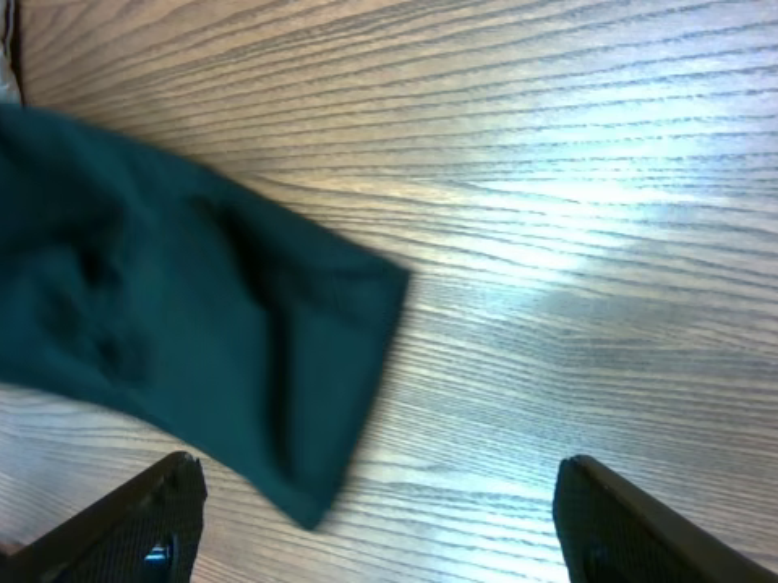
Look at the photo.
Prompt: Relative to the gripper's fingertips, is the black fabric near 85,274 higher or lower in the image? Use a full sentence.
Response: The black fabric near 85,274 is higher in the image.

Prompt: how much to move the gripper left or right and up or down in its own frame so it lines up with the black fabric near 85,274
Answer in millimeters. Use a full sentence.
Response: To center the black fabric near 85,274 on the tool axis, the gripper moves 214 millimeters to the left and 76 millimeters down.

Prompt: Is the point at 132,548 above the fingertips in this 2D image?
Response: No.

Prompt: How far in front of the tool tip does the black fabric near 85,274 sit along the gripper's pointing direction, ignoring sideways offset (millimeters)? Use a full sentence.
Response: To be level with the black fabric near 85,274, the gripper must still advance 276 millimeters.

